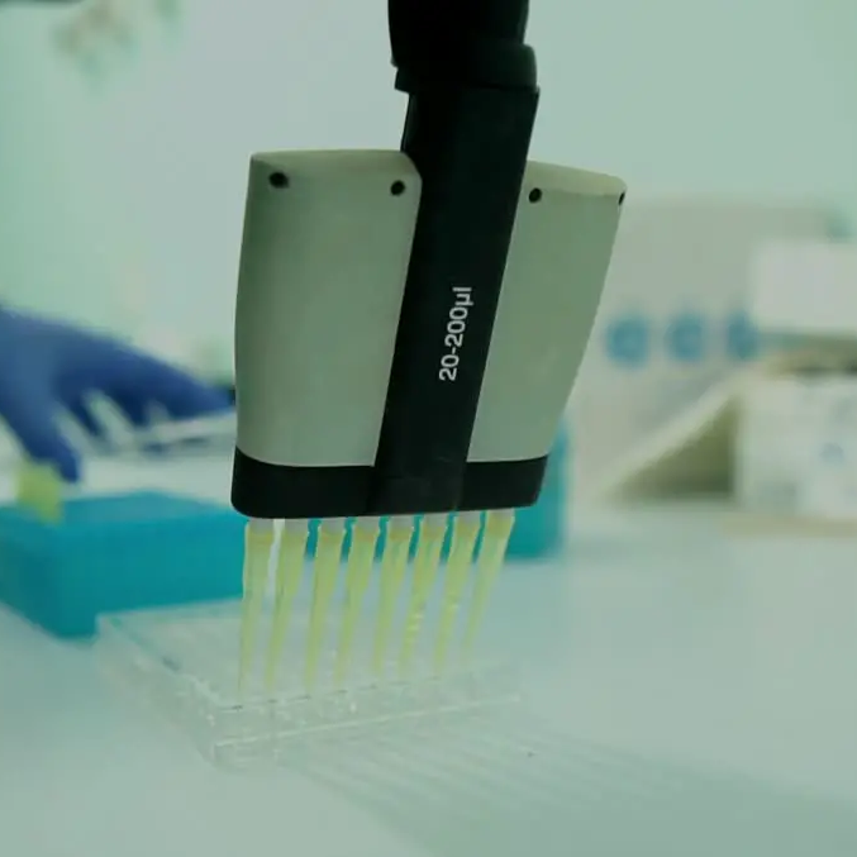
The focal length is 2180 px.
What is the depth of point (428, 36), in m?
0.63
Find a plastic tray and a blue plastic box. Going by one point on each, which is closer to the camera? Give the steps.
Plastic tray: at (298, 705), depth ≈ 73.3 cm
Blue plastic box: at (112, 557), depth ≈ 86.0 cm
Depths: 73.3 < 86.0
Answer: plastic tray
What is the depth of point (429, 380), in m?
0.65
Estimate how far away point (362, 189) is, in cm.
63.6
